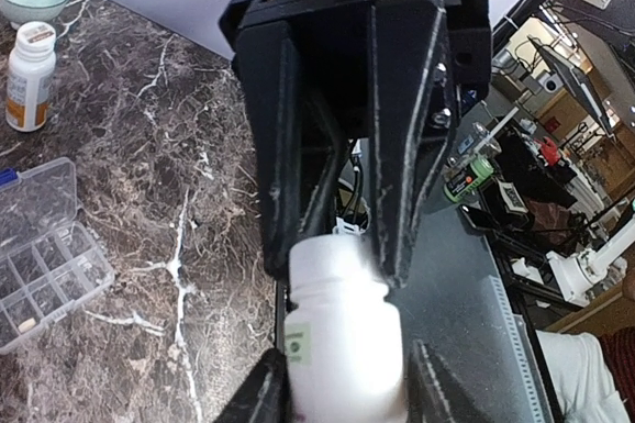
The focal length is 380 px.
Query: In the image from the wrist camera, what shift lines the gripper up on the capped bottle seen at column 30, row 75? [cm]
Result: Lining up the fingers on the capped bottle seen at column 30, row 75 means moving them 28.9 centimeters left and 5.6 centimeters up.
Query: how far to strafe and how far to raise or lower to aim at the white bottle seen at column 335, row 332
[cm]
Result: For the TCP to aim directly at the white bottle seen at column 335, row 332, the required in-plane correction is 0.4 centimeters left and 2.2 centimeters up.
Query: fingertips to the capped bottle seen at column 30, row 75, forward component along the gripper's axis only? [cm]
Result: Counting only the direction the gripper points, the capped bottle seen at column 30, row 75 is ahead of the jaw tips by 20.2 centimeters.
